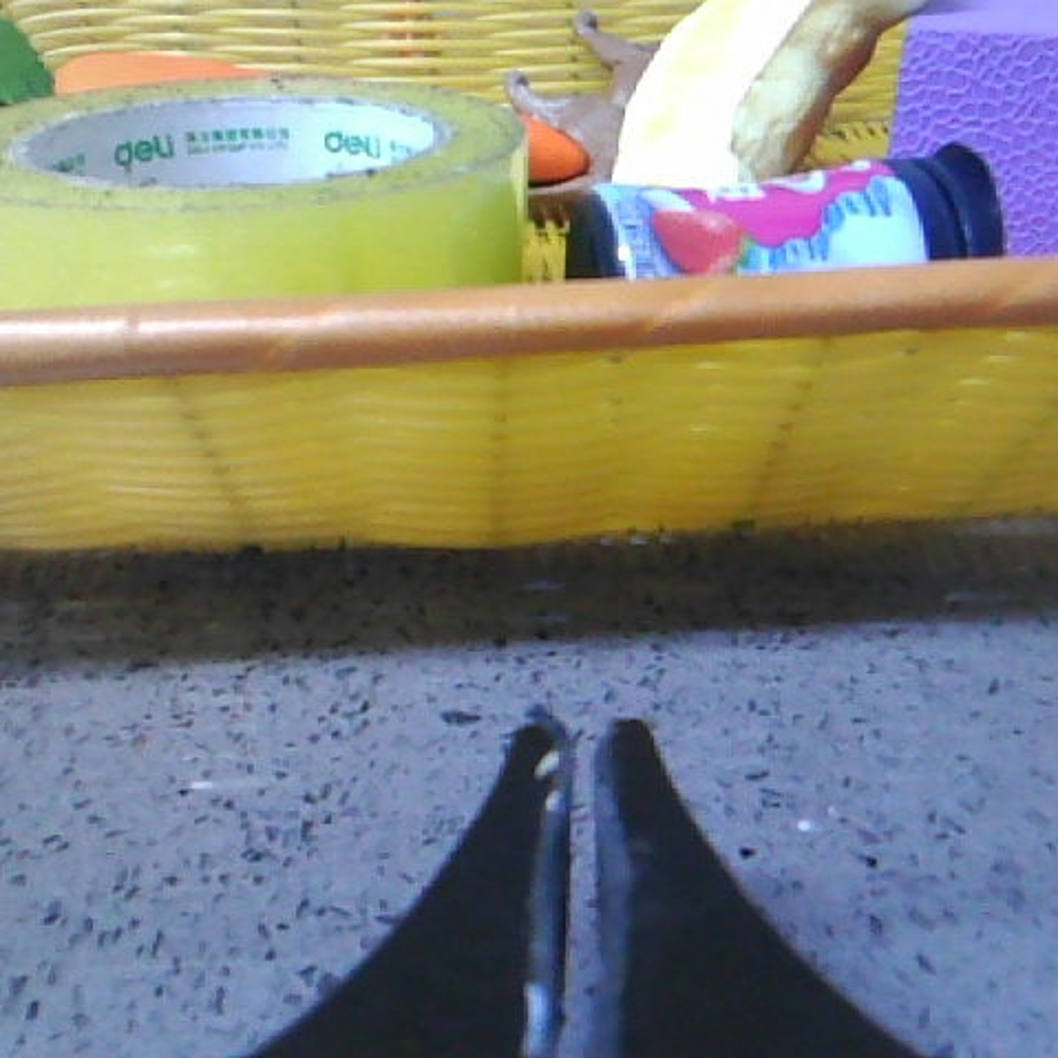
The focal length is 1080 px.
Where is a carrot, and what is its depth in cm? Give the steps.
Location: (96, 69)
Edges: (57, 75), (224, 60)
Span in the image = √((224 − 57)² + (75 − 60)²) = 168 px
True span ≈ 4.4 cm
Depth = focal length × true span ÷ span in the image = 1080 × 4.4 ÷ 168 = 28.3 cm
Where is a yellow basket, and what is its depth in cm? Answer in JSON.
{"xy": [995, 385], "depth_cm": 15.9}
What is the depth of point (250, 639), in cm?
18.8
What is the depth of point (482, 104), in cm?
23.5
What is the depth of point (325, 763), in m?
0.168
